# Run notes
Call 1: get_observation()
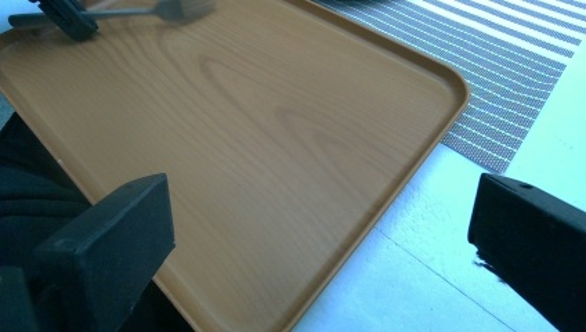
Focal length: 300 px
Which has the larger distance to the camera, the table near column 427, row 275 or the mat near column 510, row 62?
Comparing how far the table near column 427, row 275 and the mat near column 510, row 62 are from the camera, the farther is the mat.
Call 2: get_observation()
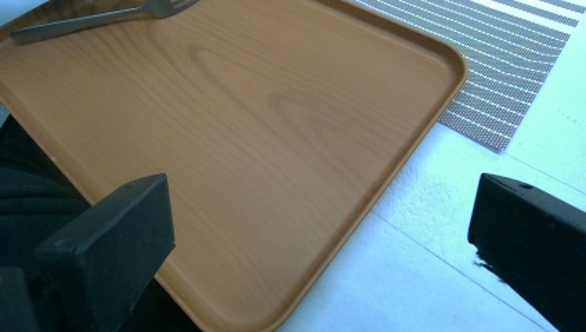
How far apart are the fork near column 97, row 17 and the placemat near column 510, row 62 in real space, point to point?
The direct distance between the fork near column 97, row 17 and the placemat near column 510, row 62 works out to 15.2 inches.
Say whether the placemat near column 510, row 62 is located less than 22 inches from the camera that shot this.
Yes.
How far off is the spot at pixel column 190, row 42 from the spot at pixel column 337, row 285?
The distance of the spot at pixel column 337, row 285 from the spot at pixel column 190, row 42 is about 9.5 inches.
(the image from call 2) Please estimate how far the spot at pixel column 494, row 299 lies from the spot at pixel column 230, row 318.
Between the spot at pixel column 494, row 299 and the spot at pixel column 230, row 318, the distance is 5.7 inches.
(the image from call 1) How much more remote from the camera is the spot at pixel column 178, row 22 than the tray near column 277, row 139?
Along the optical axis, the spot at pixel column 178, row 22 lies beyond the tray near column 277, row 139 by 3.2 inches.
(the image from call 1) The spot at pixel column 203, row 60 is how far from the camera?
From the lens, the spot at pixel column 203, row 60 is about 10.9 inches away.
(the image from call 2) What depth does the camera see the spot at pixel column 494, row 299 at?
The spot at pixel column 494, row 299 has a depth from the camera of 6.4 inches.
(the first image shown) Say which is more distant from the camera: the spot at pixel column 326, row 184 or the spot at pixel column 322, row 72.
Between the spot at pixel column 326, row 184 and the spot at pixel column 322, row 72, the object deeper in the scene is the spot at pixel column 322, row 72.
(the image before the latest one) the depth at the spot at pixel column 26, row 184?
Measured from the camera, the spot at pixel column 26, row 184 is 8.0 inches away.
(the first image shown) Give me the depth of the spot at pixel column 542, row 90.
Measured from the camera, the spot at pixel column 542, row 90 is 9.9 inches away.
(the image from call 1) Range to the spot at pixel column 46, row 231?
By my estimate, the spot at pixel column 46, row 231 is 7.1 inches from the camera.
